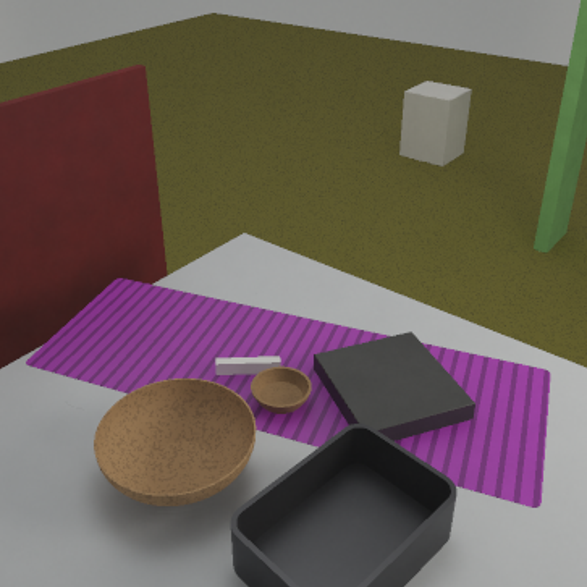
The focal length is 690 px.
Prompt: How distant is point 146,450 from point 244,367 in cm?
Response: approximately 17.7 centimetres

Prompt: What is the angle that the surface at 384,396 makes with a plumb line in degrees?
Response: approximately 90°

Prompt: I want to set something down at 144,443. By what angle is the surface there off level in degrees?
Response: approximately 31°

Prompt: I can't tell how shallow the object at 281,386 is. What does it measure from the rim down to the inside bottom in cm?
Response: approximately 1.6 centimetres

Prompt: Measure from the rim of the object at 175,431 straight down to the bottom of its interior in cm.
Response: approximately 5.3 centimetres

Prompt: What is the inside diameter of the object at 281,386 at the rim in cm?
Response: approximately 6.8 centimetres

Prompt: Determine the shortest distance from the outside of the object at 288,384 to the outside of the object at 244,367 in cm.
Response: approximately 1.2 centimetres

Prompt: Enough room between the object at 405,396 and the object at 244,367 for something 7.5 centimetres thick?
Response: no

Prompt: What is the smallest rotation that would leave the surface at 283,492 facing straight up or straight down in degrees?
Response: approximately 89°

